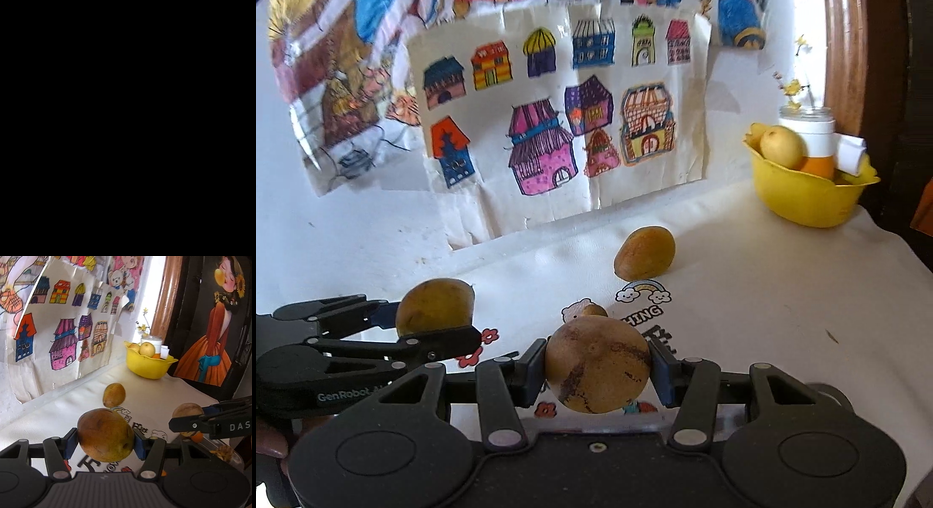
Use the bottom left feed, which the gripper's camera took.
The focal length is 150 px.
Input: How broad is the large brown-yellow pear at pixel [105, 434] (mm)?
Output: 50 millimeters
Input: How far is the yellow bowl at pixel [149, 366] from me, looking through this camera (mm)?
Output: 500 millimeters
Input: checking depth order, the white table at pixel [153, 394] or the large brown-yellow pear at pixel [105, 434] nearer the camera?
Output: the large brown-yellow pear
